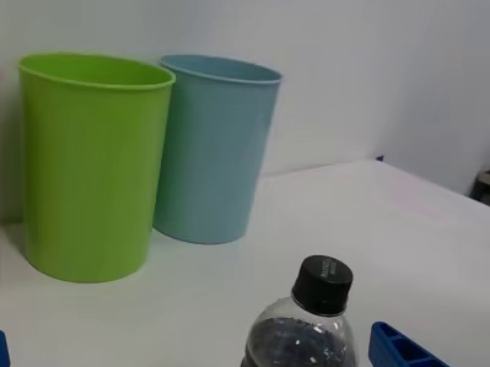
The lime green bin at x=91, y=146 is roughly 6 inches across.
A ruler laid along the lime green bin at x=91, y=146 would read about 10 inches.
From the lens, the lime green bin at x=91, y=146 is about 18 inches away.
